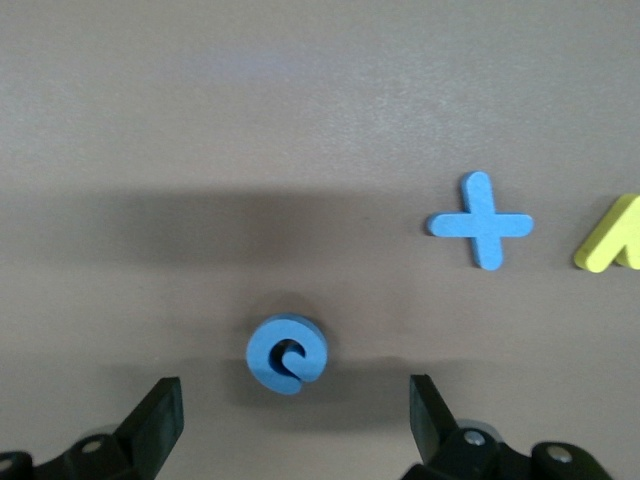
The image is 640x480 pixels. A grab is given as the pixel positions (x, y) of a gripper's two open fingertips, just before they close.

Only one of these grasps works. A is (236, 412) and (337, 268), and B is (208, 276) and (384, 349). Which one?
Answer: A

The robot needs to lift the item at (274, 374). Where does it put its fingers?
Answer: [[224, 332], [351, 359]]

